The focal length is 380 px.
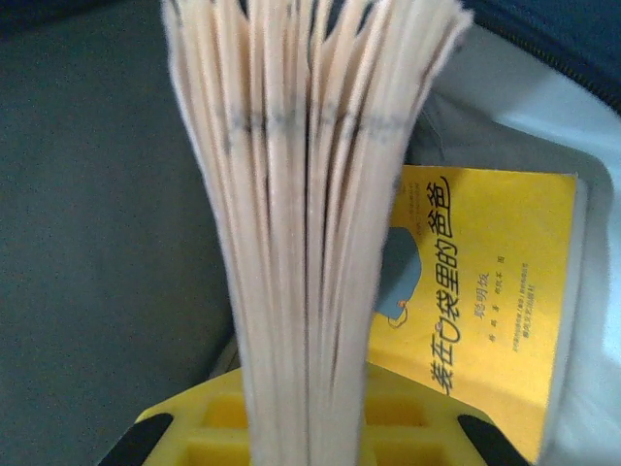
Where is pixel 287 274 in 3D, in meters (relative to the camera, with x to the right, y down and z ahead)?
(-0.004, 0.006, 0.055)

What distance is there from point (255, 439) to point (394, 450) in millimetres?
21

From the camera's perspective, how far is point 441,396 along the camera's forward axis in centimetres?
6.9

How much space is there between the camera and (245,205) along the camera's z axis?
2.11 inches

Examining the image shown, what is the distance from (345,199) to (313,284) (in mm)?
13

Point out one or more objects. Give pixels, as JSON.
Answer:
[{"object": "yellow book", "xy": [485, 292]}]

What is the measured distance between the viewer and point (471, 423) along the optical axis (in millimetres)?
61

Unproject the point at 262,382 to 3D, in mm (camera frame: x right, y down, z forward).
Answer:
(-8, 23, 56)

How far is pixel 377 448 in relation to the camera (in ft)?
0.190

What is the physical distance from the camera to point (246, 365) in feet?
0.184

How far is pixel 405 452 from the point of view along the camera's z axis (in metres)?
0.058

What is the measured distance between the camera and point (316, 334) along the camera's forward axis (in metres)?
0.055

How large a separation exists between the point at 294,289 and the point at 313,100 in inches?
1.06

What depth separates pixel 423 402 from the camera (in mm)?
67

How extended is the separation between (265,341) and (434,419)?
0.032 m
